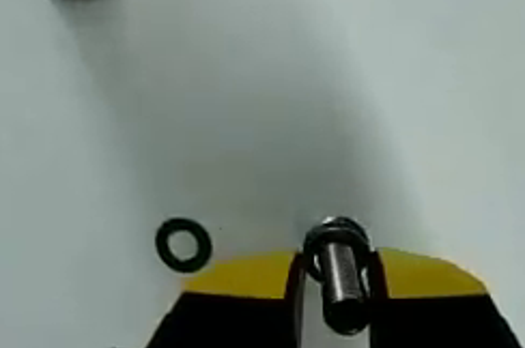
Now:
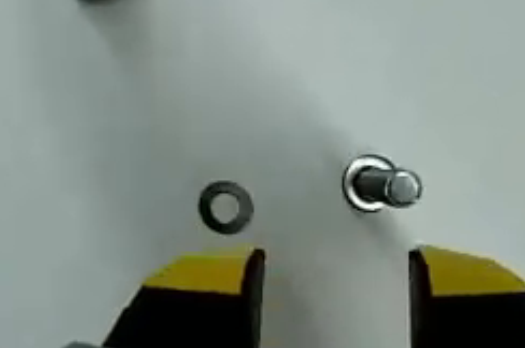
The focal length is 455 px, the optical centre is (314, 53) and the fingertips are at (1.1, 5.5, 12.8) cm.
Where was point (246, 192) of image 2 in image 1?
[203, 229]
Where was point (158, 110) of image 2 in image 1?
[132, 117]
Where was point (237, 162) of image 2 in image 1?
[209, 167]
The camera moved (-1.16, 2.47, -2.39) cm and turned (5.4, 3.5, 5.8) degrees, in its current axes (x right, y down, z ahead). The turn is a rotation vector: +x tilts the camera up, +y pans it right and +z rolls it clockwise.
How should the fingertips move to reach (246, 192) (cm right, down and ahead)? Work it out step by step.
Same point in image 1: (203, 229)
Lens distortion: too large to triangulate
Depth by eye ≈ 15.5 cm
Right of the camera ≈ -2.4 cm
Down from the camera ≈ 5.0 cm
Offset = (right, down, depth) - fingertips = (-2.4, 5.0, 15.5) - (1.1, 5.5, 12.8) = (-3.5, -0.5, 2.7) cm
Between the fingers? no
